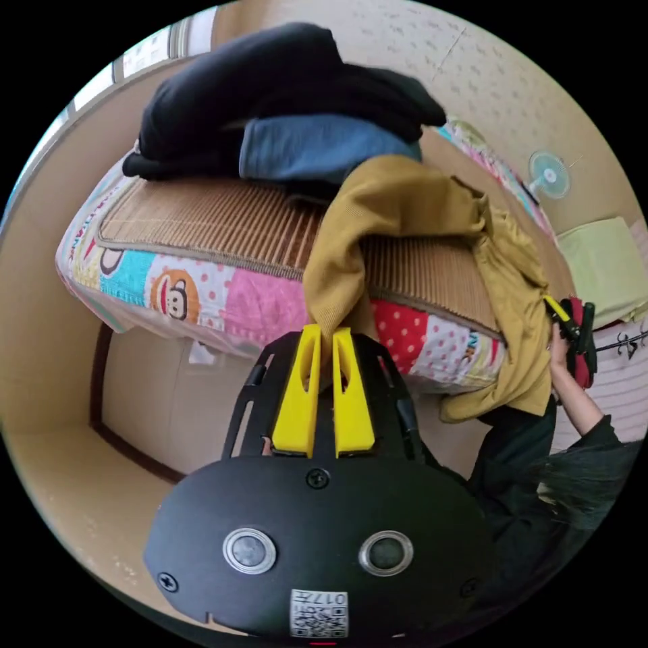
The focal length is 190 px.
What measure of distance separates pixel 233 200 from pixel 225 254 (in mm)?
121

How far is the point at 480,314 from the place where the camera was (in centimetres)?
28.2

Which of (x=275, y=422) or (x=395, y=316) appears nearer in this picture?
(x=275, y=422)

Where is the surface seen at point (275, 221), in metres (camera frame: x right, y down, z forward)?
(-0.079, -0.169, 0.257)

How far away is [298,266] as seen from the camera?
0.242m

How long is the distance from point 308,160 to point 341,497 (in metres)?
0.310

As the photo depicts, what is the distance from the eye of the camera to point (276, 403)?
0.243 ft

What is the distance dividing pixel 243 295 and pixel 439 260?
12.74 inches

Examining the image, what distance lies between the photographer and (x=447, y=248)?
30.6 cm

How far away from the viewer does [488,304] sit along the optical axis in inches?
11.76

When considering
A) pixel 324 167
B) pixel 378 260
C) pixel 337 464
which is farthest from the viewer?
pixel 378 260

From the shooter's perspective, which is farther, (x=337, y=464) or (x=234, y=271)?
(x=234, y=271)

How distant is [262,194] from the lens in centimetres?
26.9

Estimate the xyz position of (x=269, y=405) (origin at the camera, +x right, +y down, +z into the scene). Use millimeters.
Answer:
(-24, 30, 73)

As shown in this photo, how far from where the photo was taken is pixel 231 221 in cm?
24.4

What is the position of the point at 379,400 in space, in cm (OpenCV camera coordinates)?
(2.3, 3.0, 7.7)

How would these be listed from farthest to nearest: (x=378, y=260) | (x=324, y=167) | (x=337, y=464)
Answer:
(x=378, y=260) → (x=324, y=167) → (x=337, y=464)

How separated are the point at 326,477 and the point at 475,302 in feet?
1.243

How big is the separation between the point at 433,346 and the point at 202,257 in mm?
366

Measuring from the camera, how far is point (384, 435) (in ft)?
0.210

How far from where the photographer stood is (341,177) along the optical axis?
203 millimetres

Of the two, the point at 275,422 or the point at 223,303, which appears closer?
the point at 275,422

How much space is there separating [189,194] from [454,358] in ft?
1.882
